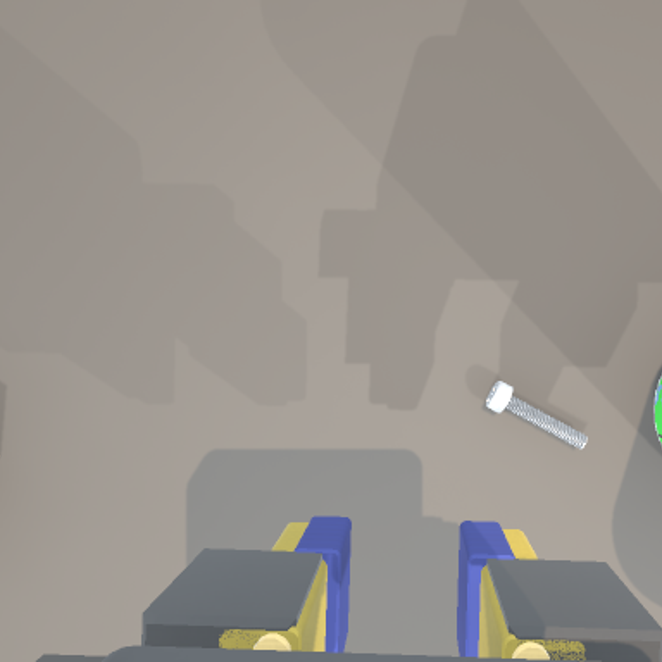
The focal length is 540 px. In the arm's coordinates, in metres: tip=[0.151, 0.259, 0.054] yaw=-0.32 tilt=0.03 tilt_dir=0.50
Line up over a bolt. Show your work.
Bolt: pixel (531, 414)
Where the gripper would land: (402, 500)
Offset right in the picture ≈ 0.041 m
Offset up in the picture ≈ 0.030 m
Picture right, in the arm's axes = (cos(yaw), sin(yaw)) = (cos(-0.32), sin(-0.32)) = (0.949, -0.315)
Picture up, in the arm's axes = (-sin(yaw), cos(yaw)) = (0.315, 0.949)
Move = offset right × picture right + offset up × picture up = 0.041 × (0.949, -0.315) + 0.030 × (0.315, 0.949) = (0.048, 0.016) m
Goal = tip + move = (0.151, 0.259) + (0.048, 0.016) = (0.199, 0.275) m
Length of the move = √(0.048² + 0.016²) = 0.051 m
Lined up before the move (within 0.02 m)? 0.051 ≥ 0.02, so no
